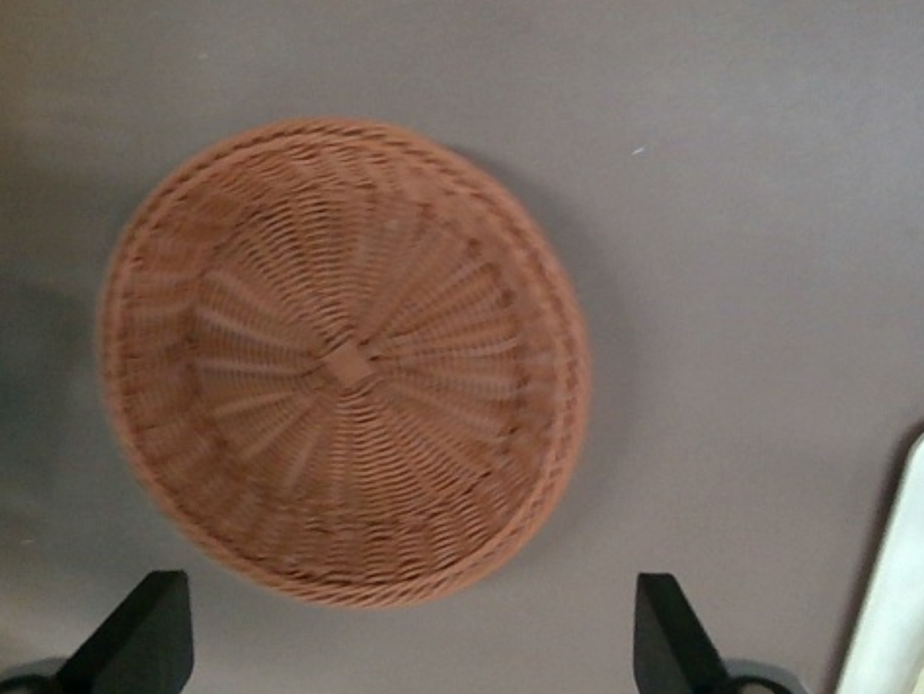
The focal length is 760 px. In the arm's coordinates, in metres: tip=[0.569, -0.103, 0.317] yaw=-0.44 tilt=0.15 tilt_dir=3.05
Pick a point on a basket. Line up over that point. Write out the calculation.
Basket: at (344, 359)
Going straight down, the gripper lands at: (522, 324)
Offset right in the image: about -0.111 m
Offset up in the image: about -0.026 m
Image right, in the arm's axes = (cos(yaw), sin(yaw)) = (cos(-0.44), sin(-0.44)) = (0.905, -0.426)
Image up, in the arm's axes = (-sin(yaw), cos(yaw)) = (0.426, 0.905)
Move = offset right * image right + offset up * image up = -0.111 * (0.905, -0.426) + (-0.026) * (0.426, 0.905) = (-0.112, 0.024) m
Goal = tip + move = (0.569, -0.103) + (-0.112, 0.024) = (0.457, -0.079) m
Length of the move = sqrt((-0.112)^2 + 0.024^2) = 0.115 m
Lined up to begin with (within 0.02 m)? 0.115 >= 0.02, so no
